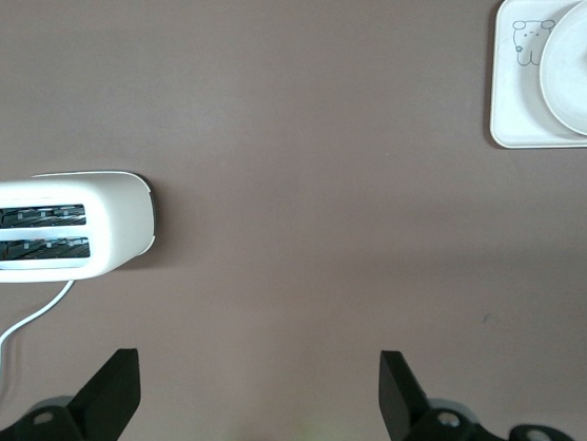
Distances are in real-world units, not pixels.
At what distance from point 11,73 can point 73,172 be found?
0.178 metres

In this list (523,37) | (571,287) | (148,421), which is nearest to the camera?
(523,37)

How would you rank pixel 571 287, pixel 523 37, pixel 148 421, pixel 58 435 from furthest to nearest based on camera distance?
pixel 148 421 > pixel 571 287 > pixel 523 37 > pixel 58 435

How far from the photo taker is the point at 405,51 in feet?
2.007

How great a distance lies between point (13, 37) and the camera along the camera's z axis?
61.3cm

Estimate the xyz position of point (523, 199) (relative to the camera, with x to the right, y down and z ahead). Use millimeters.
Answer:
(360, -32, 644)

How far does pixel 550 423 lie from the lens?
702 millimetres

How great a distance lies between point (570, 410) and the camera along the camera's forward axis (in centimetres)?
69.8

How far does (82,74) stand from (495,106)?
0.633m

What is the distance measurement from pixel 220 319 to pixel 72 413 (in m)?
0.580

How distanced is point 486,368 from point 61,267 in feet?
2.203

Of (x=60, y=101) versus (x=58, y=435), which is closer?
(x=58, y=435)

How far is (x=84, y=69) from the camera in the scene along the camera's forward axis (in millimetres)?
620

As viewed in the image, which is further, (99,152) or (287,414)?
(287,414)

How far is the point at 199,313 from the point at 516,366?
1.768 feet

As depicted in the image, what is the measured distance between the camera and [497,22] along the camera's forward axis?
0.599 metres

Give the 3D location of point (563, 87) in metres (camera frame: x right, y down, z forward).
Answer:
(0.403, -0.200, 0.615)

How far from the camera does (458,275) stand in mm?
665

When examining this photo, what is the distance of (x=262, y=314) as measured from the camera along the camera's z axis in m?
0.678

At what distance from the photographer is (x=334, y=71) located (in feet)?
2.025

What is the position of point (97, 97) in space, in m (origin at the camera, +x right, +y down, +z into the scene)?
(-0.306, -0.191, 0.626)

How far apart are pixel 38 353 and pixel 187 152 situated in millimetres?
440

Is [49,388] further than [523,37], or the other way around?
[49,388]
